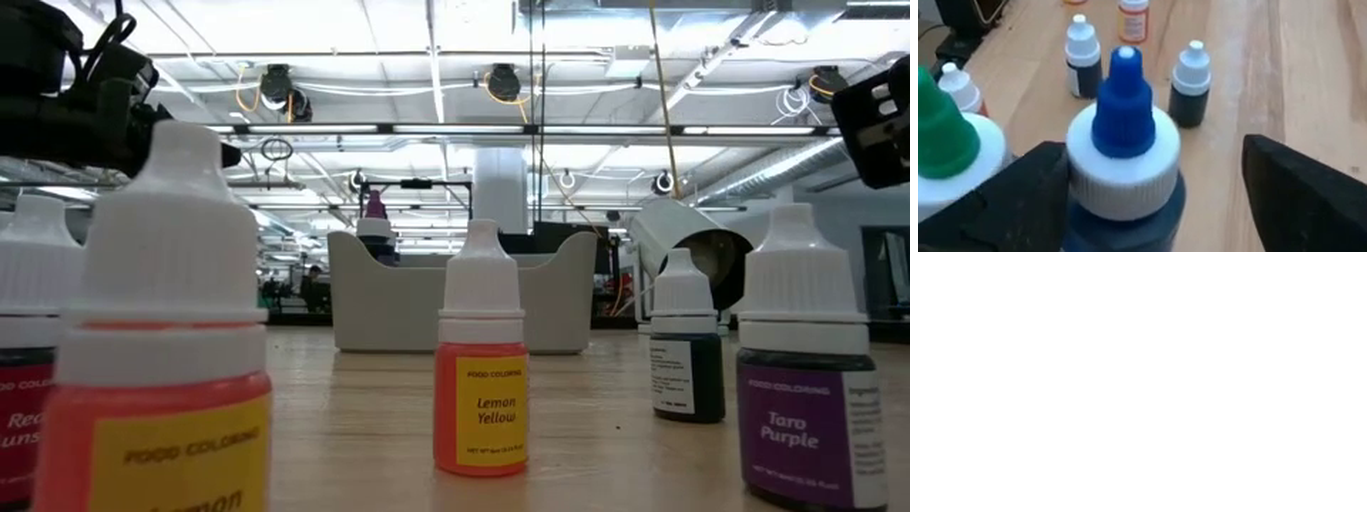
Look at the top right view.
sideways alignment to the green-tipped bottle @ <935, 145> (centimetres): 4.8 to the left
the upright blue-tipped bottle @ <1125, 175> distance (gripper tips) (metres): 0.015
